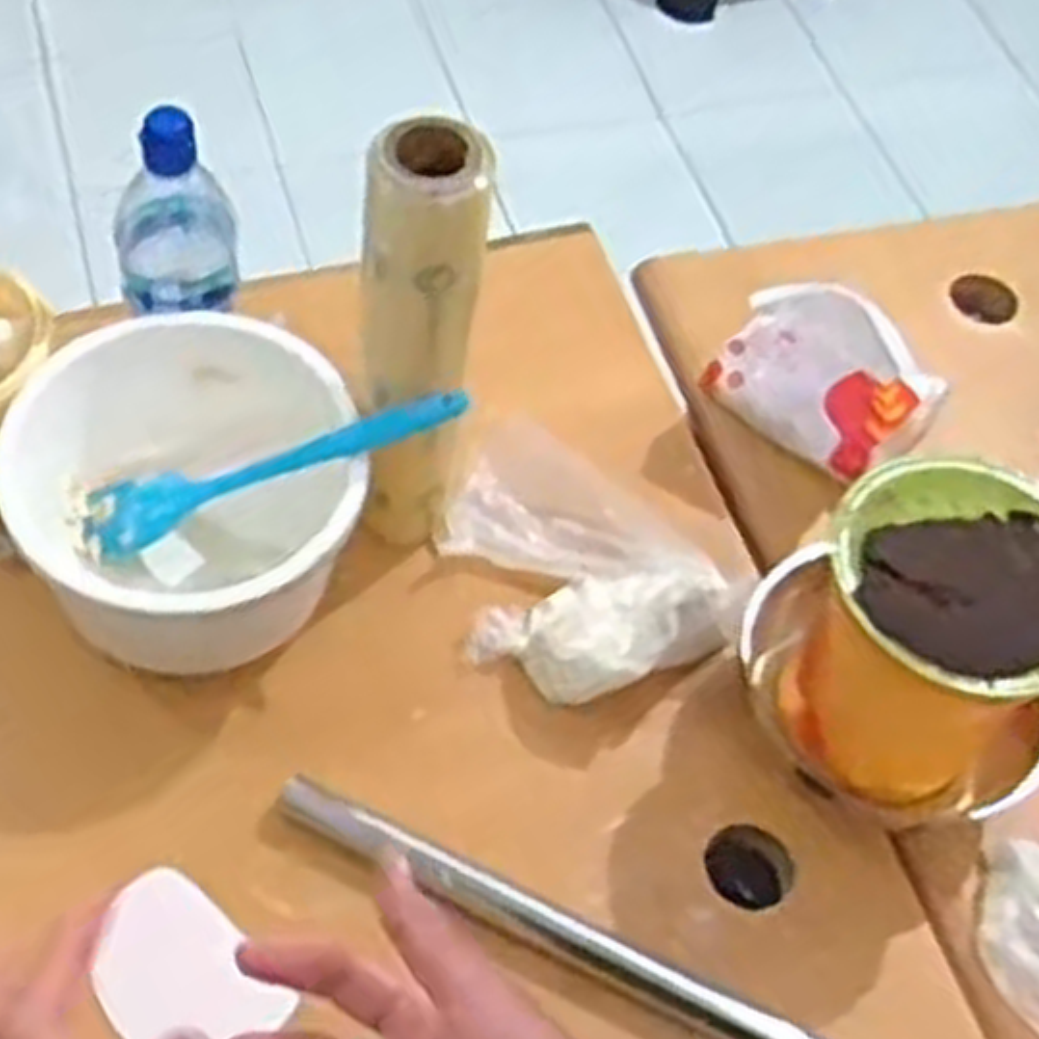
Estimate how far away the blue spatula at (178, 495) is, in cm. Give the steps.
Endpoints: (88, 553), (462, 391)
Physical size ≈ 23.8 cm
Size in pixels = sqrt((462 - 88)^2 + (553 - 391)^2) = 408 px
Focal length ≈ 1530 px
Depth = focal length * physical size / size in pixels = 1530 * 23.8 / 408 = 89.2 cm
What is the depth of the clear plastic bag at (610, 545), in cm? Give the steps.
Endpoints: (471, 452), (733, 642)
Physical size ≈ 19.7 cm
Size in pixels = sqrt((733 - 471)^2 + (642 - 452)^2) = 324 px
Depth = focal length * physical size / size in pixels = 1530 * 19.7 / 324 = 93.0 cm
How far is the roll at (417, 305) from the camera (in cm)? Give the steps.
Endpoints: (433, 114), (411, 545)
Physical size ≈ 24.2 cm
Size in pixels = sqrt((433 - 411)^2 + (545 - 114)^2) = 432 px
Depth = focal length * physical size / size in pixels = 1530 * 24.2 / 432 = 85.7 cm
